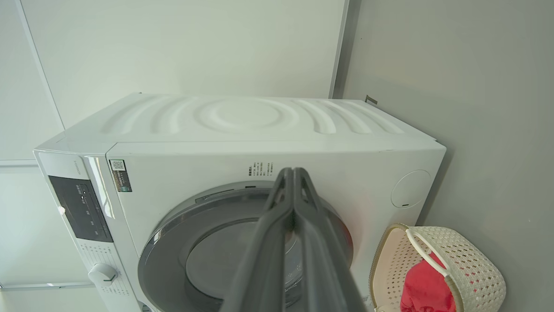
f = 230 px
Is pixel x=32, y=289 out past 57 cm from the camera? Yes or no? yes
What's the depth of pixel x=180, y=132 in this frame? Approximately 45.1 cm.
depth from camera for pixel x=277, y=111 I'd estimate 61.1 cm.
